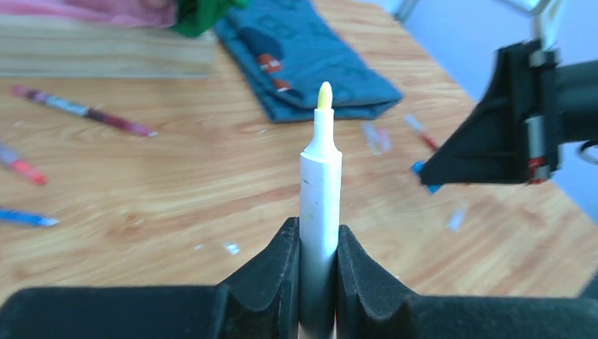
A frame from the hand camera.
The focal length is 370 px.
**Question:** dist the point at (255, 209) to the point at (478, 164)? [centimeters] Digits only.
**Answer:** 20.2

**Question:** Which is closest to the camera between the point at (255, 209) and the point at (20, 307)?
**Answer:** point at (20, 307)

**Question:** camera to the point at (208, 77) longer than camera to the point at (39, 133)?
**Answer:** yes

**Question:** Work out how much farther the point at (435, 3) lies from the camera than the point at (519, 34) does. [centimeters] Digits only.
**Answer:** 13.5

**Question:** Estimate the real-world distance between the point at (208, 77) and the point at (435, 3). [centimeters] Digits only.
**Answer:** 66.7

